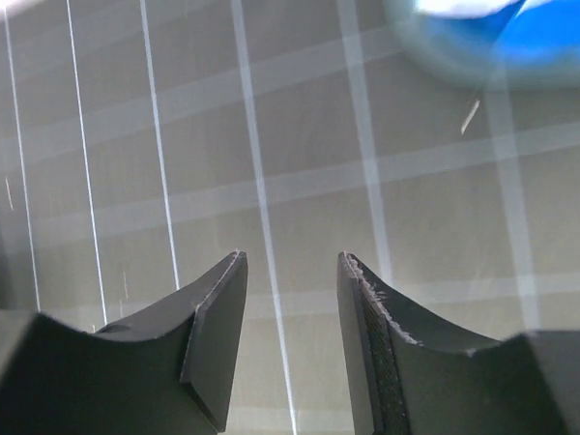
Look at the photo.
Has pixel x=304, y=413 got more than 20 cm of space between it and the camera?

Yes

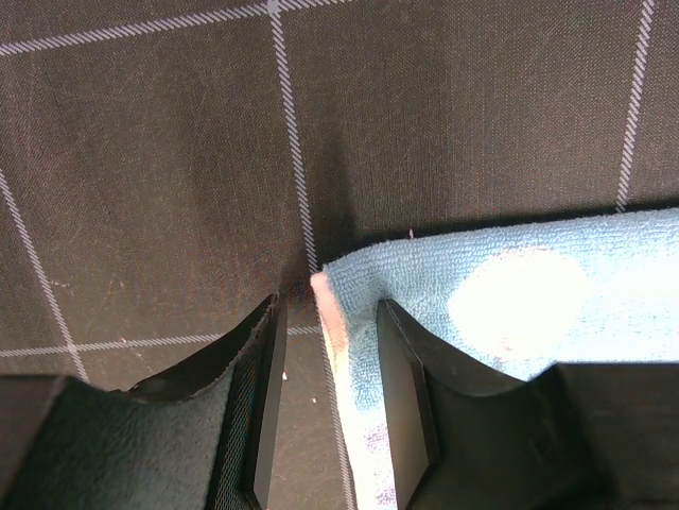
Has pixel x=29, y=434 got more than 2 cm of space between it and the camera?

Yes

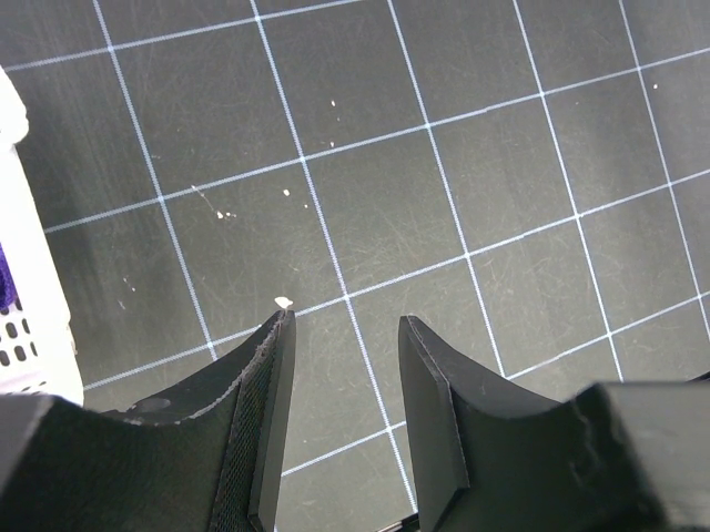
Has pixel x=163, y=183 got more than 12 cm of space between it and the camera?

Yes

